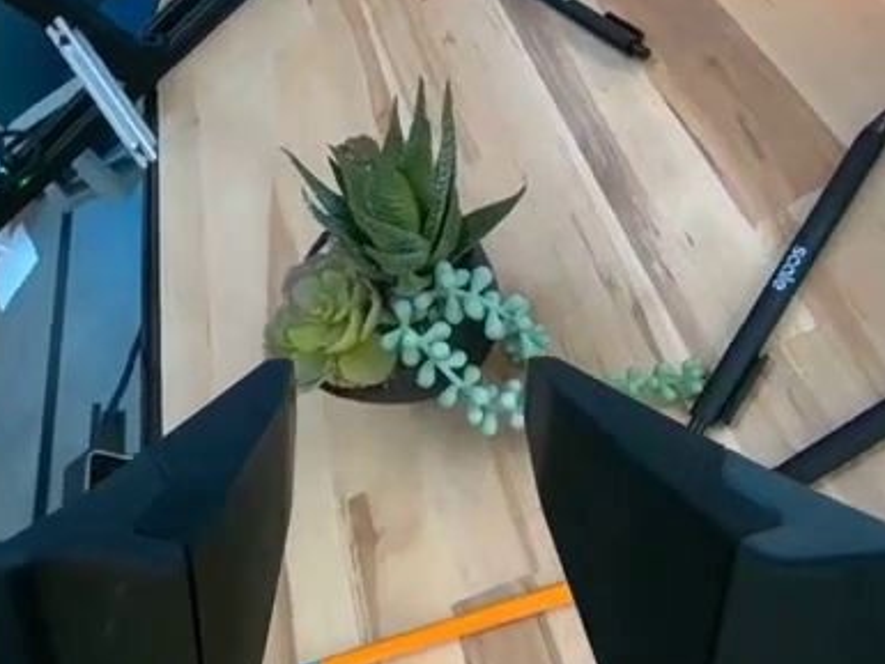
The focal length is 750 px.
gripper move toward the orange pencil	right: 6.3 centimeters, down: 16.7 centimeters and forward: 12.6 centimeters
the pen at (x=608, y=26) lateral side vs the fingertips	right
finger-to-plant at (x=394, y=221) gap	19.2 centimeters
camera-to-pen at (x=608, y=26) distance	37.6 centimeters
